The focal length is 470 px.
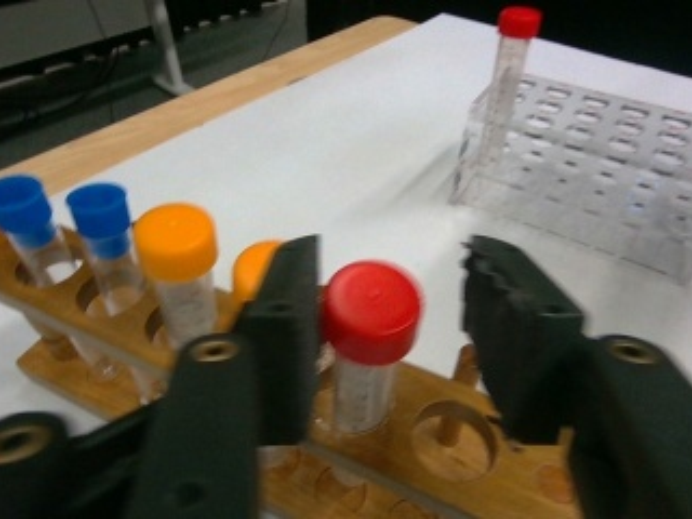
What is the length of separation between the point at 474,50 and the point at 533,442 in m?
0.55

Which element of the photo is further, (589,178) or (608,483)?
(589,178)

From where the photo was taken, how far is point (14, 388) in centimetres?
22.8

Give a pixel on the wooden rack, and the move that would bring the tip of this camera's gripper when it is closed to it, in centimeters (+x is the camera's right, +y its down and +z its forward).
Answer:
[55, 284], offset (-11.1, 0.1, 4.8)

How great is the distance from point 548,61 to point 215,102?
0.36m

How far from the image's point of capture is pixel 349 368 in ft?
0.30

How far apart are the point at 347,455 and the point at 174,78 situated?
1.88 meters

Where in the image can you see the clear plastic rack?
(615, 171)

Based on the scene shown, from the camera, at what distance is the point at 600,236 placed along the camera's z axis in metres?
0.29

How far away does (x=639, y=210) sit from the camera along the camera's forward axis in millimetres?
271

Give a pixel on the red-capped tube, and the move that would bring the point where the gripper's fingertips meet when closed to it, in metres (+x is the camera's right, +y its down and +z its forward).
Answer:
(364, 344), offset (-0.007, 0.009, -0.024)

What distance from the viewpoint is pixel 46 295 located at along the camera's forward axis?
0.16m

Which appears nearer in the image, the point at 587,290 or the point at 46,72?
the point at 587,290

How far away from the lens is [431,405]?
0.435 ft

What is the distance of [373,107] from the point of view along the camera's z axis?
439mm

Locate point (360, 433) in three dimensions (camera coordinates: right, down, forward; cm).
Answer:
(0.4, 4.6, 12.5)

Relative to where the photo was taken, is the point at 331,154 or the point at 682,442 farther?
the point at 331,154

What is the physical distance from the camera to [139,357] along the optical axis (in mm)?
142

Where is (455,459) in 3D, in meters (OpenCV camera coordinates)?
(0.044, 0.081, 0.189)

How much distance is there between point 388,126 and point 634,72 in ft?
0.98
